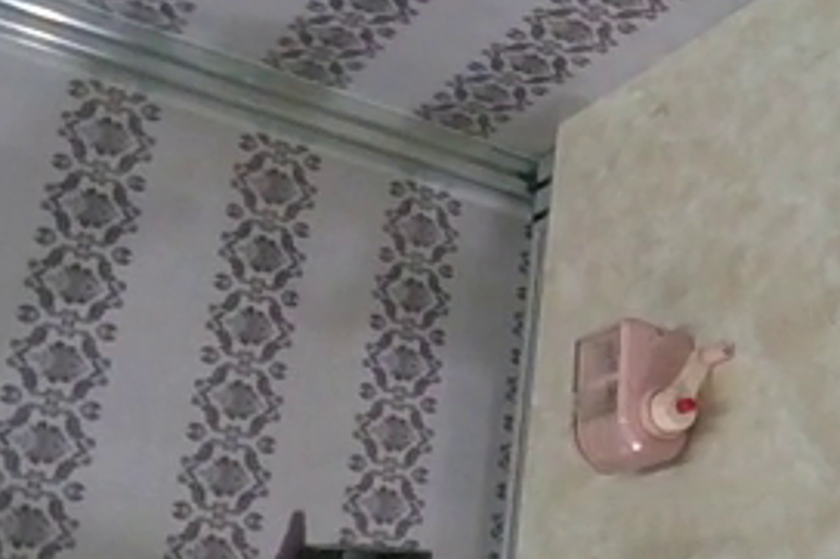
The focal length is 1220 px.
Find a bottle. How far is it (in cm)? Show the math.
Position in the image: (637, 372)
Edges: (653, 325), (653, 467)
Apparent size = 467 − 325 = 142 px
Real size ≈ 8.8 cm
Depth = focal length × real size ÷ apparent size = 1220 × 8.8 ÷ 142 = 75.6 cm
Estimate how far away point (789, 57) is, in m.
0.759
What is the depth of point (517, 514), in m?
0.971
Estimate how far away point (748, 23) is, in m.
0.803
